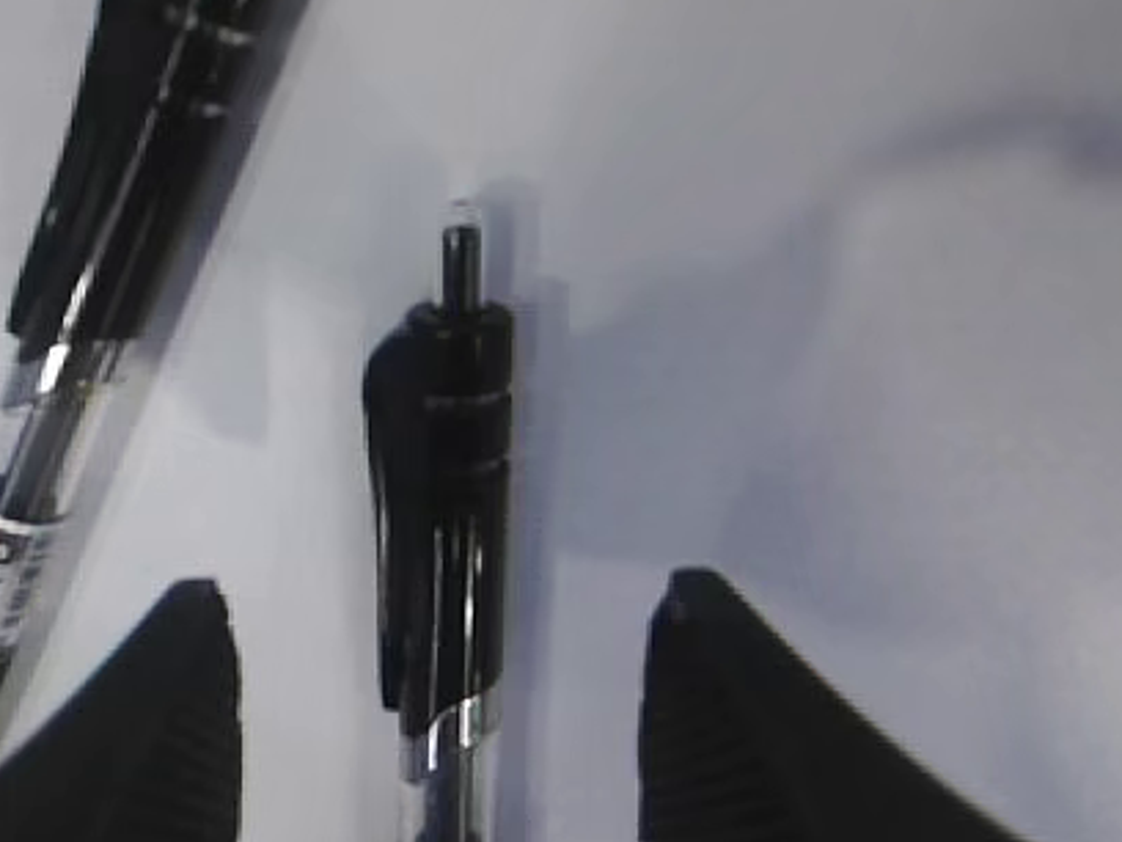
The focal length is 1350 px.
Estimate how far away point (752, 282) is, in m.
0.142
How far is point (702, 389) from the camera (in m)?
0.146
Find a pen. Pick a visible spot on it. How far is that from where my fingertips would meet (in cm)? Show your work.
Where the fingertips would meet: pixel (429, 614), depth ≈ 12.1 cm
Pen: pixel (441, 370), depth ≈ 13.9 cm
Ahead = object depth − fingertip depth = 13.9 − 12.1 = 1.8 cm
Right of the fingertips ≈ 0.1 cm
Down from the fingertips ≈ -2.1 cm
Distance = √(ahead² + right² + down²) = √(1.8² + 0.1² + (-2.1)²) = 2.8 cm
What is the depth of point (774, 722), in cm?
9.0
